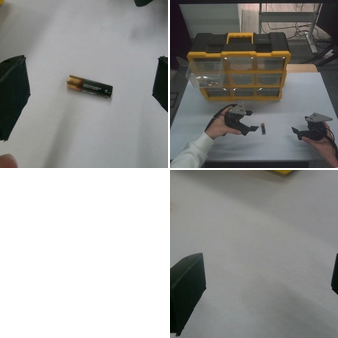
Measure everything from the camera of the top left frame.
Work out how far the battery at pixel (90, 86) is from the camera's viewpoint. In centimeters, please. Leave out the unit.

18

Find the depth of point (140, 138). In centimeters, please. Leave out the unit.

17

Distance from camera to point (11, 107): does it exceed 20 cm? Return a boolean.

False

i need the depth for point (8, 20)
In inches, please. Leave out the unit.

9

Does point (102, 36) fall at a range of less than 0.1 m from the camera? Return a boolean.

False

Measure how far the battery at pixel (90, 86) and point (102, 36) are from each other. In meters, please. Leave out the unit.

0.09

